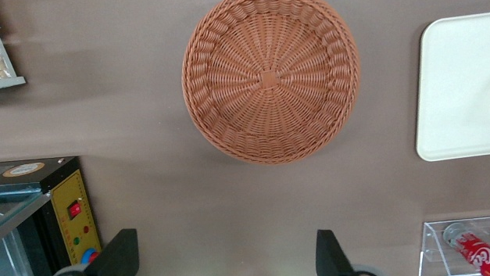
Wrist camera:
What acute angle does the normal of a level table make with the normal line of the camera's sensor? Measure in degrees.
approx. 18°
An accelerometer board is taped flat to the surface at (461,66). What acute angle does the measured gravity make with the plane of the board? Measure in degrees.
approx. 90°
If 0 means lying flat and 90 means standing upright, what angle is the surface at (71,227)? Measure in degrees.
approx. 88°
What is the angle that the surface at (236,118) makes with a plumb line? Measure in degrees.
approx. 89°
